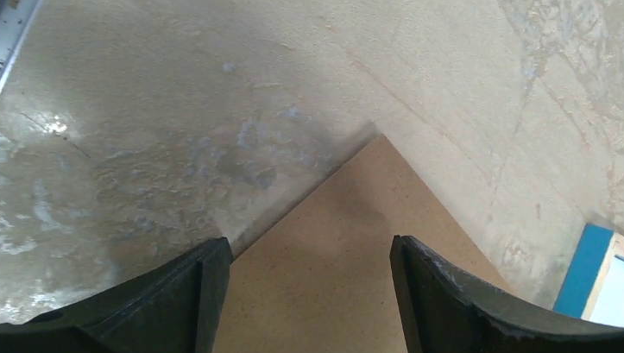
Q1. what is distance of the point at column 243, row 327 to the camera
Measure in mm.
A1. Around 155 millimeters.

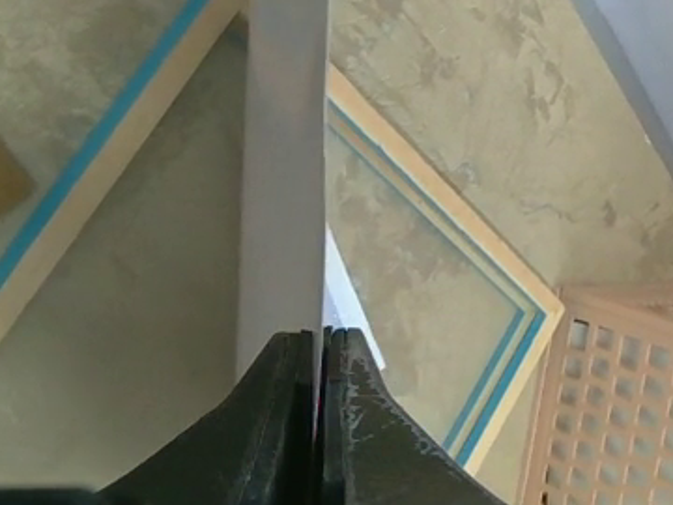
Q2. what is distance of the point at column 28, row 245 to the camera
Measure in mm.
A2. Around 335 millimeters.

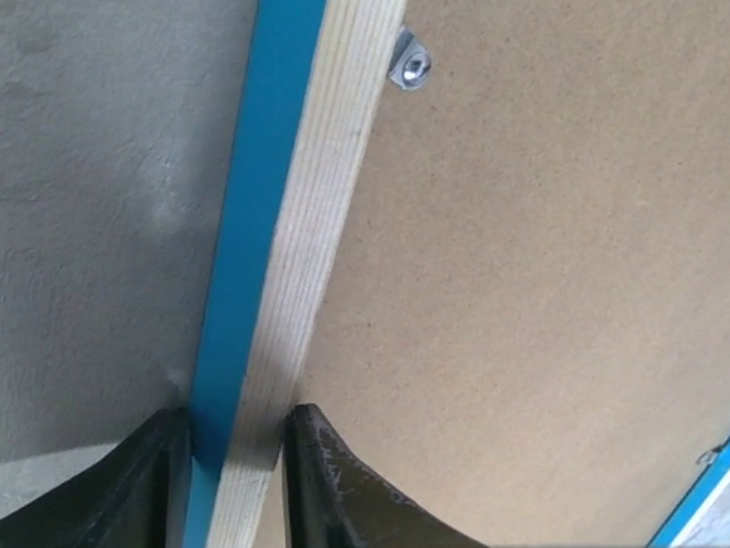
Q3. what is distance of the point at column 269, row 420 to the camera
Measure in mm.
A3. Around 138 millimeters.

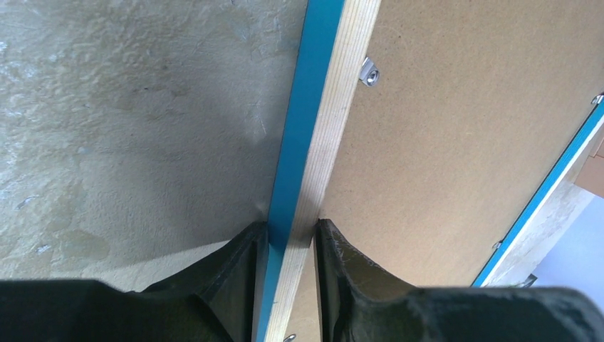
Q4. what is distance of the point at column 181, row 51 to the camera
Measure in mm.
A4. Around 92 millimeters.

